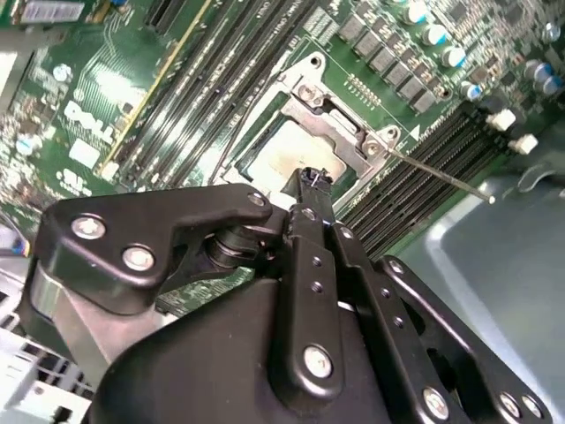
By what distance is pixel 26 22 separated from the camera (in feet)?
0.361

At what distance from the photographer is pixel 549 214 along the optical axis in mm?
165

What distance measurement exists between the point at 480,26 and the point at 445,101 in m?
0.036

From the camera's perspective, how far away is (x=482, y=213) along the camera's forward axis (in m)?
0.197

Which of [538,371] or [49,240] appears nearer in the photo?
[49,240]

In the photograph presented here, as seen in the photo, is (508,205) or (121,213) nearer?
(121,213)

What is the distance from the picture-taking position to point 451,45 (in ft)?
0.546

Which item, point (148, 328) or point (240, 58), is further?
point (240, 58)

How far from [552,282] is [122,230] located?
168mm

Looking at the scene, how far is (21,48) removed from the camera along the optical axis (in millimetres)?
122

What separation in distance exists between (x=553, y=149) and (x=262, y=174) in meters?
0.153

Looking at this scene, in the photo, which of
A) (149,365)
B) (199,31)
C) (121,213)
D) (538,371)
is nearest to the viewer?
(149,365)

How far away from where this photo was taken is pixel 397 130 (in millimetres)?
186

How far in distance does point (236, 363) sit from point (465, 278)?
157 millimetres

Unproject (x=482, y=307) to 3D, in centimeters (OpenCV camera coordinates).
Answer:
(9.5, 4.6, 16.4)

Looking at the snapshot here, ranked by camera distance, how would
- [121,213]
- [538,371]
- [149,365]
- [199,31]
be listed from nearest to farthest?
[149,365], [121,213], [538,371], [199,31]

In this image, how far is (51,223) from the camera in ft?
0.218

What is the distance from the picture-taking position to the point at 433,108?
7.16 inches

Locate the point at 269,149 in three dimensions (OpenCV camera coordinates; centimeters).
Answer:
(-0.6, -3.2, 18.3)

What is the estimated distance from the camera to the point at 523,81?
0.176 meters

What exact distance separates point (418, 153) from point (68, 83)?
7.28 inches

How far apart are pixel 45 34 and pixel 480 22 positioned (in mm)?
186

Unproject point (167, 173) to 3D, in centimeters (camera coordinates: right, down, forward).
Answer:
(-6.3, -2.0, 19.3)
